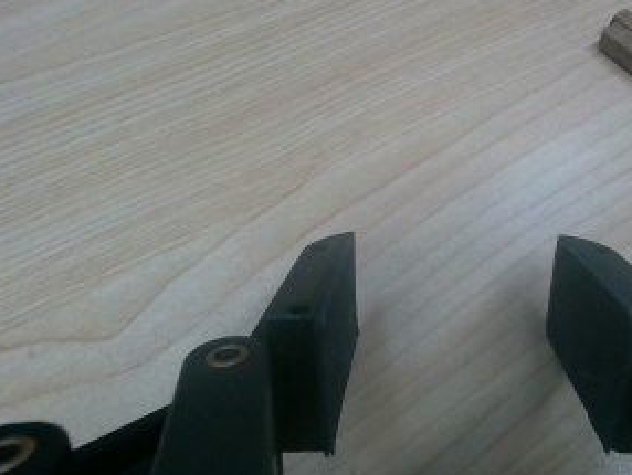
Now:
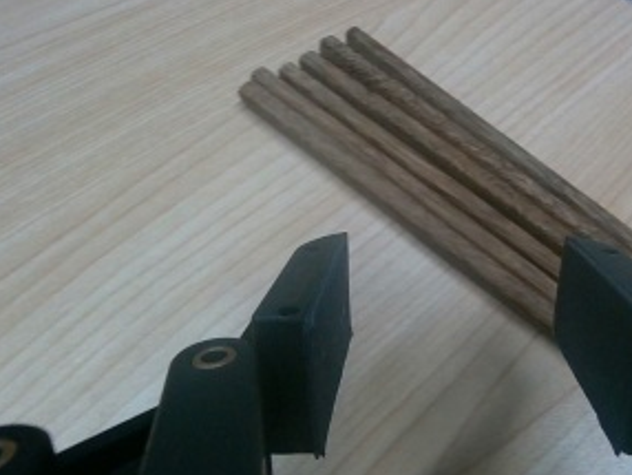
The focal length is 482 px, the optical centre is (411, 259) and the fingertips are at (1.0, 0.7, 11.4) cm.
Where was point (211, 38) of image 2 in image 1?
out of view
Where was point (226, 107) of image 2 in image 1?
[577, 48]
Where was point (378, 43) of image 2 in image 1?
out of view
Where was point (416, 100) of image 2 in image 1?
out of view
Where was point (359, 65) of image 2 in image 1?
out of view
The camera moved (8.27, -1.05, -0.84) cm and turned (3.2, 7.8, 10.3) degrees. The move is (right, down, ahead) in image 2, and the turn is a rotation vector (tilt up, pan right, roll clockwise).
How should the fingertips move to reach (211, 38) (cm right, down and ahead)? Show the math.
Same point in image 1: out of view, so can't triangulate
Depth ≈ 18.2 cm
Right of the camera = (x - centre x) × depth / focal length = (211 - 411) × 18.2 / 482 = -7.6 cm
Down from the camera = (y - centre y) × depth / focal length = (38 - 259) × 18.2 / 482 = -8.3 cm
From the fingertips = (right, down, depth) - fingertips = (-7.6, -8.3, 18.2) - (1.0, 0.7, 11.4) = (-8.6, -9.0, 6.8) cm
Between the fingers? no
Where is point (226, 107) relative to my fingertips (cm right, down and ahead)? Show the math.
Same point in image 1: (577, 48)
Lens distortion: small
Without the rotation = (577, 48) rotated by (-3.2, -7.8, -10.3) degrees = (469, 66)
Disparity in x = 469 - 226 = 243 px
Pixels from centre = 469 - 411 = 58 px
Depth = (focal length × move right - pixels from centre × move ahead) / disparity = (482 × 8.27 - 58 × (-0.84)) / 243 = (3986.14 - (-48.72)) / 243 = 4034.86 / 243 = 16.6 cm
Right of the camera = (x - centre x) × depth / focal length = (226 - 411) × 16.6 / 482 = -6.4 cm
Down from the camera = (y - centre y) × depth / focal length = (107 - 259) × 16.6 / 482 = -5.2 cm
From the fingertips = (right, down, depth) - fingertips = (-6.4, -5.2, 16.6) - (1.0, 0.7, 11.4) = (-7.4, -5.9, 5.2) cm
Between the fingers? no
